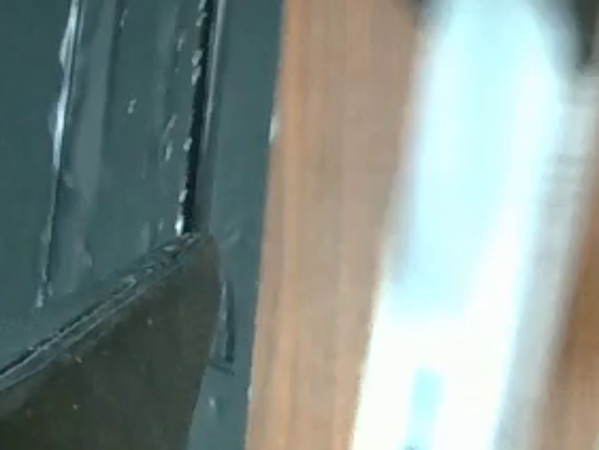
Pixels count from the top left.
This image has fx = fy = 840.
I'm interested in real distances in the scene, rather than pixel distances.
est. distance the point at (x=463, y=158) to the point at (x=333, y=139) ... 7 inches
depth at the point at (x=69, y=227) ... 16 inches
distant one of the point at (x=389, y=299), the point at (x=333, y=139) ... The point at (x=333, y=139)
